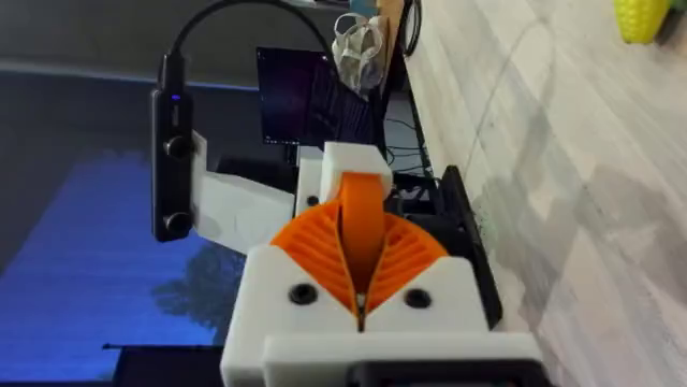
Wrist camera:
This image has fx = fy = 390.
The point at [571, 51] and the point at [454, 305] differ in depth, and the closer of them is the point at [454, 305].
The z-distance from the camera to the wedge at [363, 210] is 17.5 centimeters.
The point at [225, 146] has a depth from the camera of 301.5 centimeters.
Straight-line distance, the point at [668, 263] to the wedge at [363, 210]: 16.6 centimeters.
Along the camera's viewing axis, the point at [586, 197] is 26.7 centimeters out.
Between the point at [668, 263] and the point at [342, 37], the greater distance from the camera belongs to the point at [342, 37].
